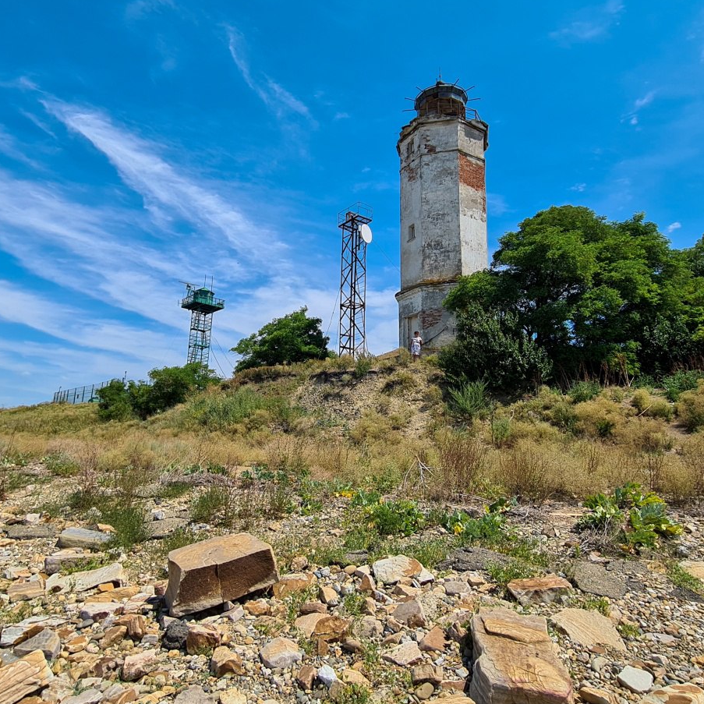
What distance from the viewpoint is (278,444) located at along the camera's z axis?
12203 millimetres

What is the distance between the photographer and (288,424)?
1700 cm

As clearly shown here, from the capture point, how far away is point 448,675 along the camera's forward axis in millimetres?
2953

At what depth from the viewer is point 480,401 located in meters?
14.9

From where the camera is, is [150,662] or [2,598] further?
[2,598]

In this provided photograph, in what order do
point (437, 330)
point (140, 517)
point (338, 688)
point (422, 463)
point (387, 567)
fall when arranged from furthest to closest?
point (437, 330), point (422, 463), point (140, 517), point (387, 567), point (338, 688)

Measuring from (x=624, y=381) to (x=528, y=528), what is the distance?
11373mm

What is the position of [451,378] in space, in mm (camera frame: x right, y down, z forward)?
(3428, 910, 16786)

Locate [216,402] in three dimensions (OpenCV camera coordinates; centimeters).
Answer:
(-545, 202, 1912)

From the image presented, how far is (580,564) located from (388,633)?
204 cm

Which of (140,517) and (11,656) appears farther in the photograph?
(140,517)

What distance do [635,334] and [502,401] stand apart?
5.10m

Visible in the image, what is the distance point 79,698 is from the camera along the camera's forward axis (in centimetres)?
264

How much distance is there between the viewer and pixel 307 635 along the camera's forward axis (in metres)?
3.35

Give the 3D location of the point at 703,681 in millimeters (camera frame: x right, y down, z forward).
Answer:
(1977, 1857, 2835)

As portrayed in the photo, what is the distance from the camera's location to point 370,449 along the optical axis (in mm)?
11963

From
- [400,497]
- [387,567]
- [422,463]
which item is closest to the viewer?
[387,567]

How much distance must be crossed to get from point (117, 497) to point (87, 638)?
4.01 m

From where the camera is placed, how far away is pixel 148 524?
19.0 feet

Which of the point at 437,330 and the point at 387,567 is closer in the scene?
the point at 387,567

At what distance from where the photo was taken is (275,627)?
350 cm

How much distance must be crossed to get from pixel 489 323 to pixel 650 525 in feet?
37.2

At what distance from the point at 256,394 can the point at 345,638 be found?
17142mm
